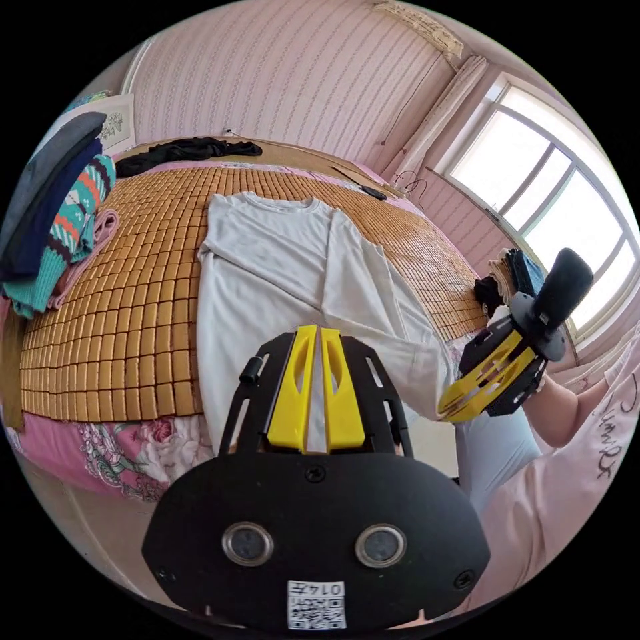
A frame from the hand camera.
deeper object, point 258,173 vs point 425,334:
point 258,173
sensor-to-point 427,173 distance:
1290 millimetres
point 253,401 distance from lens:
71 millimetres
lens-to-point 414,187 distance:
1463 millimetres
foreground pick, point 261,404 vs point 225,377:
point 261,404
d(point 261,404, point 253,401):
4 millimetres
